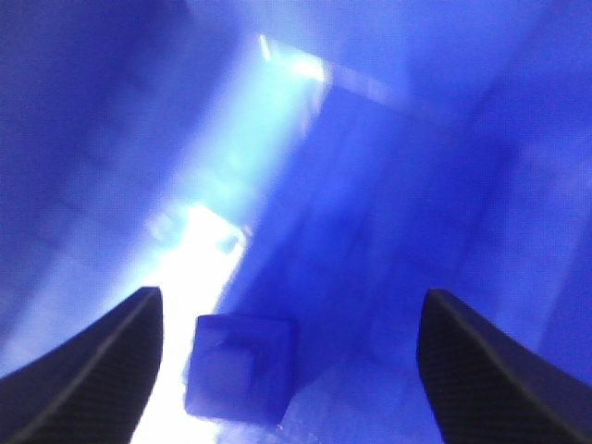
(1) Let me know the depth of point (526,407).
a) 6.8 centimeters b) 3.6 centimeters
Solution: a)
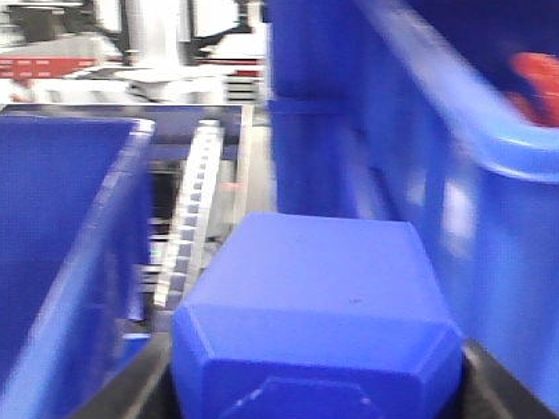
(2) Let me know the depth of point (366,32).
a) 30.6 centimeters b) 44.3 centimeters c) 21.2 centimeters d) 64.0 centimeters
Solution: d)
